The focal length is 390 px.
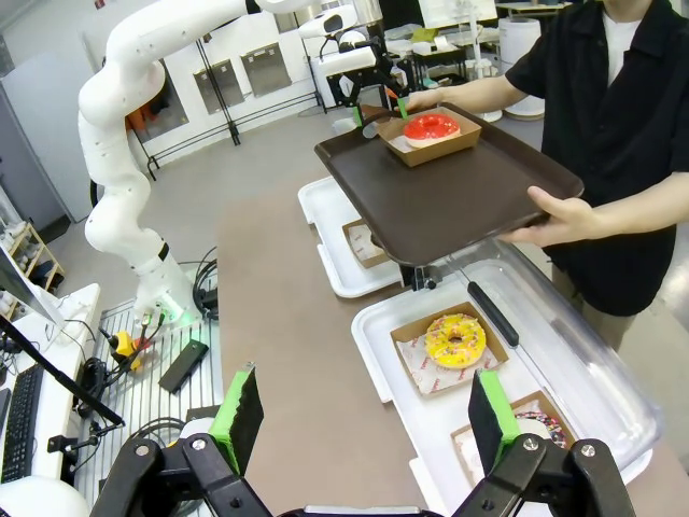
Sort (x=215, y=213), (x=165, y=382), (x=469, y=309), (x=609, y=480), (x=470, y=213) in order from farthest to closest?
(x=215, y=213) → (x=165, y=382) → (x=469, y=309) → (x=470, y=213) → (x=609, y=480)

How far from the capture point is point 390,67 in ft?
1.80

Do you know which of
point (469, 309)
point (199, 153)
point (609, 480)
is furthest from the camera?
point (199, 153)

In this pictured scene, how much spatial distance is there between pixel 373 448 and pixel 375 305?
24.7cm

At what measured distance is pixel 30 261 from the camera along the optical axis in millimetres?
2486

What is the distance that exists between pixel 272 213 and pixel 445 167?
22.55 inches

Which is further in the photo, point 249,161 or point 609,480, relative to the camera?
point 249,161

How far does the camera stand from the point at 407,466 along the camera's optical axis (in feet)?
1.57

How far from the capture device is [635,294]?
0.58m

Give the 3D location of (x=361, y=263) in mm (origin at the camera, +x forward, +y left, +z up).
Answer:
(758, -30, 9)

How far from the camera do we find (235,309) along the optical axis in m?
0.79

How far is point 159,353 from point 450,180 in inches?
32.70

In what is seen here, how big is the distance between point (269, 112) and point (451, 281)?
4015mm

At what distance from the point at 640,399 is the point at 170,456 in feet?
1.87

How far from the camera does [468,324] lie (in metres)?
0.58

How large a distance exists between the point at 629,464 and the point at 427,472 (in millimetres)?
278

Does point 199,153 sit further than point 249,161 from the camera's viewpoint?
Yes

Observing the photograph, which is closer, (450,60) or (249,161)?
(450,60)

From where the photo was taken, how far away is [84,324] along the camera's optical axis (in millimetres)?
989

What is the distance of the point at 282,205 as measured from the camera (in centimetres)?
104.8

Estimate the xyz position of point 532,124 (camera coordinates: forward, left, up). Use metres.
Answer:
(2.894, -1.574, 1.212)

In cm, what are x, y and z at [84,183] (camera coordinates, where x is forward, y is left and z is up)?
(359.6, 289.4, 93.7)

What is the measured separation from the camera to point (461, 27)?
2.90m
